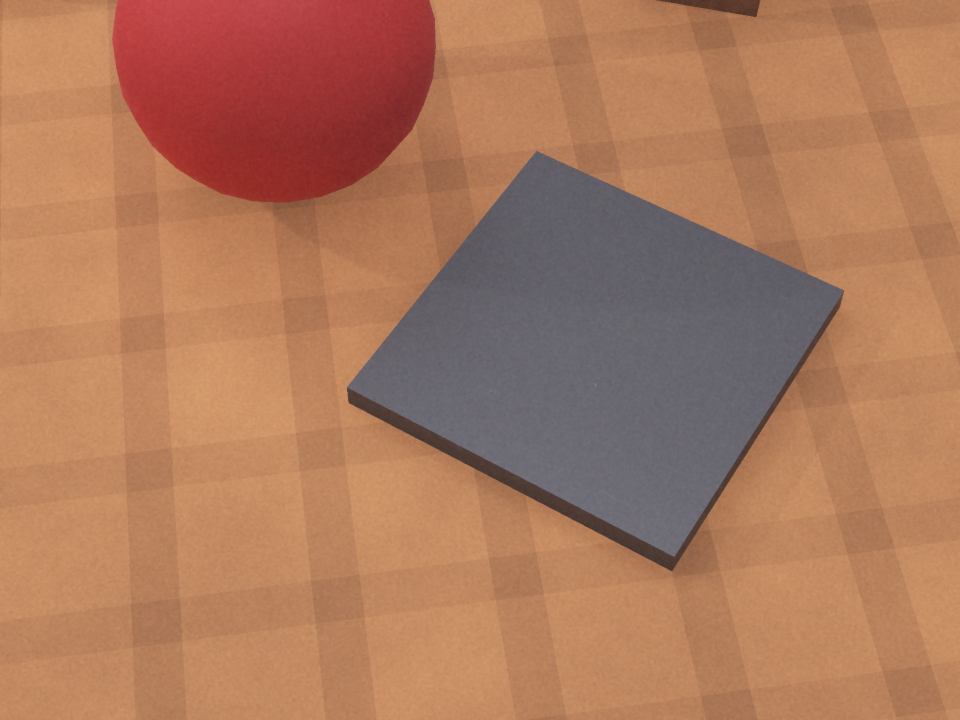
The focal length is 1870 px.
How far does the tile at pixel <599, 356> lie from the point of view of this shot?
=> It's about 42.2 centimetres away.
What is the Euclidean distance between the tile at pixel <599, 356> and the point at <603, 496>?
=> Somewhere around 3.7 centimetres.
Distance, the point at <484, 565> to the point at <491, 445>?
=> ~2.7 centimetres
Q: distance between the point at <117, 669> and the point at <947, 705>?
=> It comes to 16.9 centimetres.
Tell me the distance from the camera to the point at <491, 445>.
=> Roughly 40.8 centimetres from the viewpoint.
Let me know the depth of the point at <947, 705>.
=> Roughly 37.8 centimetres.
